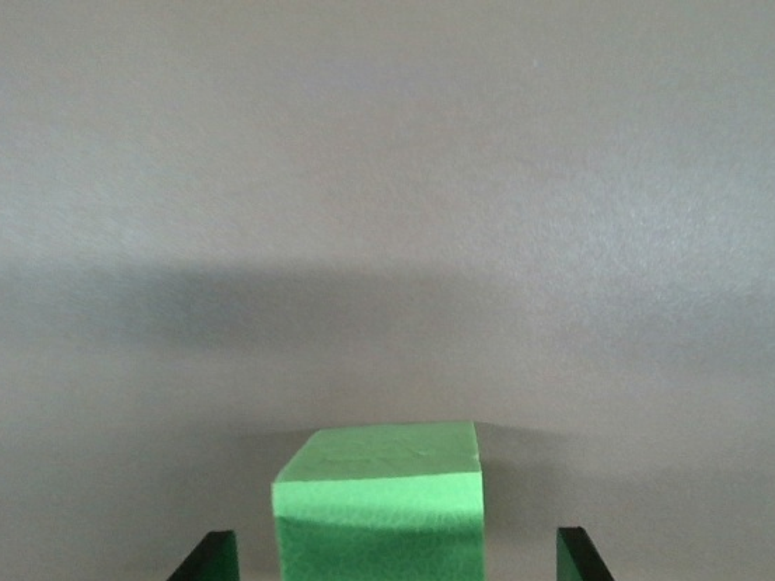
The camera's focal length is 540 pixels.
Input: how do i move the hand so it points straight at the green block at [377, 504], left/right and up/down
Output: left: 0.5 centimeters / up: 1.6 centimeters
